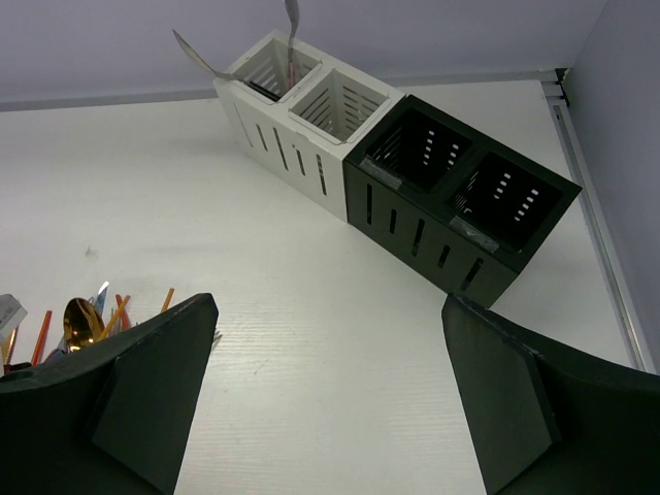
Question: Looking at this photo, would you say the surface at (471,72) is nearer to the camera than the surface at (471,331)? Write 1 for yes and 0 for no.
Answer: 0

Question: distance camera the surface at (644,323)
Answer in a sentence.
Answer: The distance between the camera and the surface at (644,323) comes out to 448 mm.

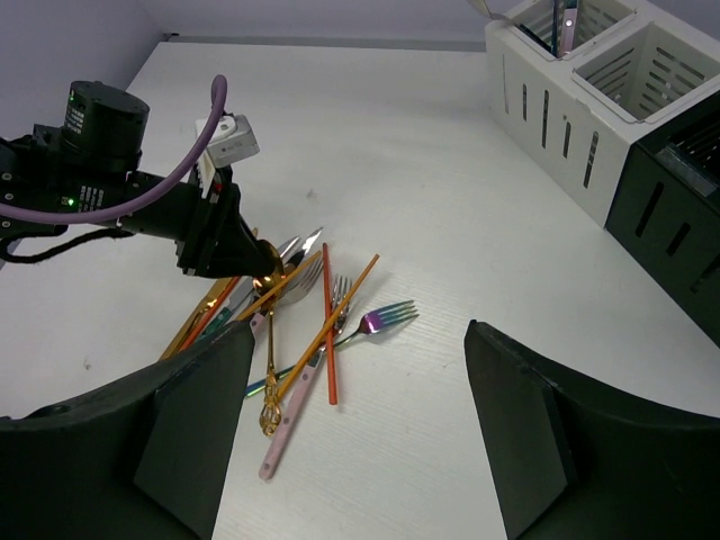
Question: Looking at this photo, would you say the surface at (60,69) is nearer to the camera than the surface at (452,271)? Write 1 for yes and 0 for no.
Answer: 0

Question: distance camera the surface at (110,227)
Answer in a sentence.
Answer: The distance between the camera and the surface at (110,227) comes out to 413 mm.

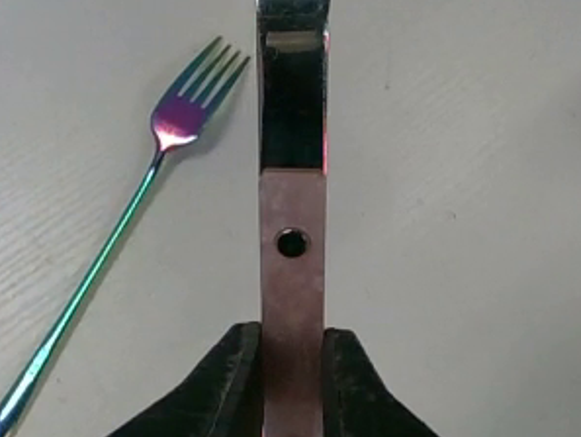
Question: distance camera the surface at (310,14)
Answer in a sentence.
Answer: The distance between the camera and the surface at (310,14) comes out to 121 mm.

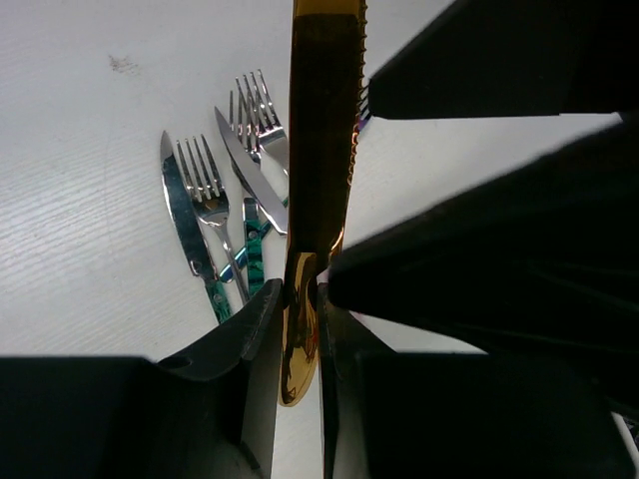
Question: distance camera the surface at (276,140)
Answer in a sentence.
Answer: The distance between the camera and the surface at (276,140) comes out to 318 mm.

